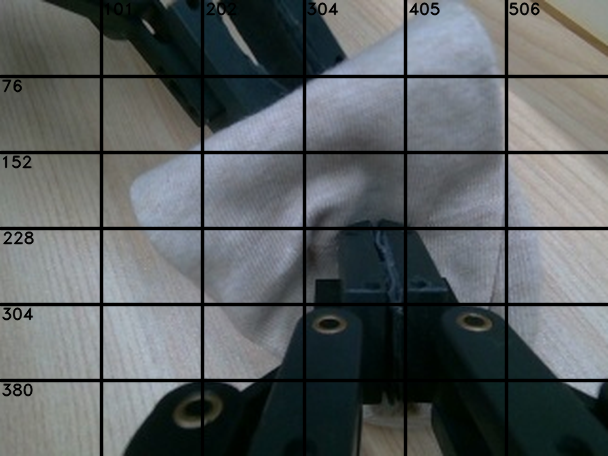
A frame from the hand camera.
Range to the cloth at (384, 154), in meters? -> 0.08
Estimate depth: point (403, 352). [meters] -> 0.07
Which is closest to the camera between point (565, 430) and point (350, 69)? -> point (565, 430)
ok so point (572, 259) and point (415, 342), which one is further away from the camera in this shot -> point (572, 259)
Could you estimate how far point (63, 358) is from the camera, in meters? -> 0.12
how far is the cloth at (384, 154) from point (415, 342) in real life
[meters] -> 0.03
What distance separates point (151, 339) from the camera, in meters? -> 0.12
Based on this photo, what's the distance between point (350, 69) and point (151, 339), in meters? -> 0.09
